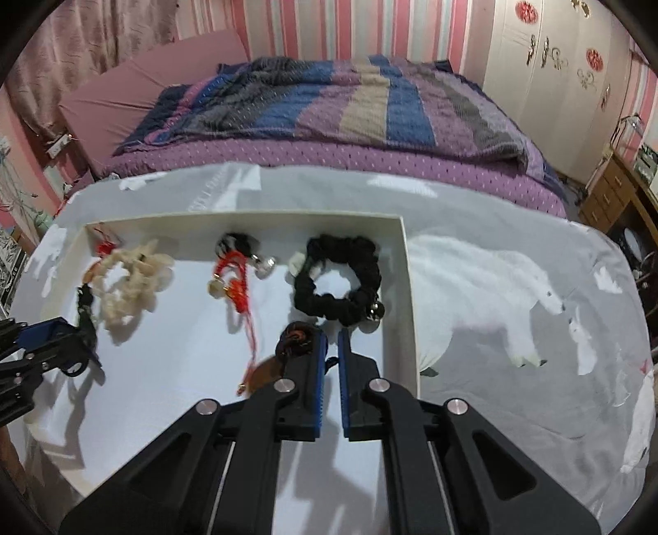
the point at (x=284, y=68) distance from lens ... 113.4 cm
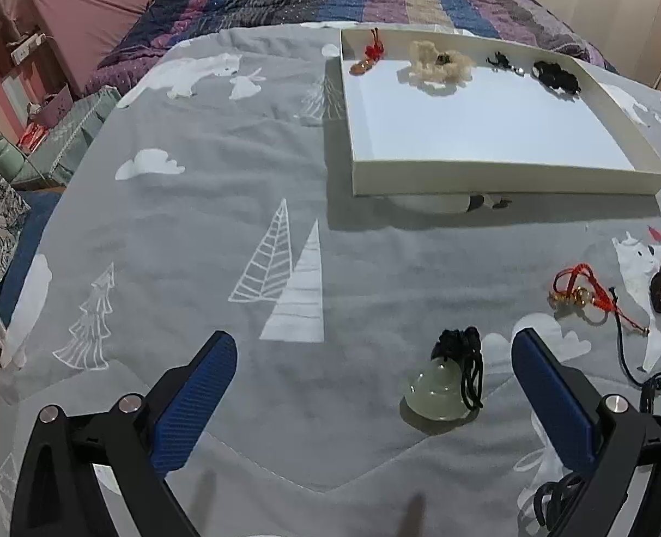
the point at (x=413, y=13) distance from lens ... 94.4 cm
